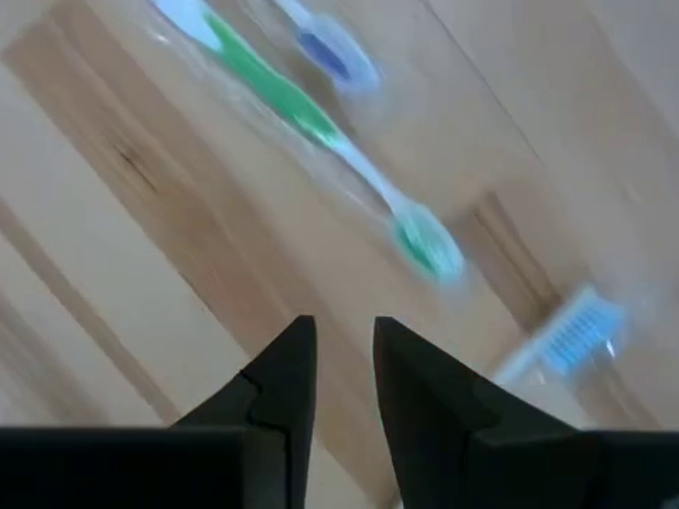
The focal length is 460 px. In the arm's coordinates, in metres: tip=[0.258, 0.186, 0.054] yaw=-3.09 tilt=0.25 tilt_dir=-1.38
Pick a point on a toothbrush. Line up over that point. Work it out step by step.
Toothbrush: pixel (589, 320)
Spot straight below the gripper: (335, 287)
Gap right in the picture ≈ 0.095 m
Gap up in the picture ≈ -0.012 m
Picture right, in the arm's axes = (cos(yaw), sin(yaw)) = (cos(-3.09), sin(-3.09)) = (-0.999, -0.052)
Picture up, in the arm's axes = (-sin(yaw), cos(yaw)) = (0.052, -0.999)
Move = gap right · picture right + gap up · picture up = 0.095 · (-0.999, -0.052) + (-0.012) · (0.052, -0.999) = (-0.096, 0.007) m
Goal = tip + move = (0.258, 0.186) + (-0.096, 0.007) = (0.162, 0.193) m
Length of the move = √((-0.096)² + 0.007²) = 0.096 m
Already lined up (within 0.02 m)? 0.096 ≥ 0.02, so no
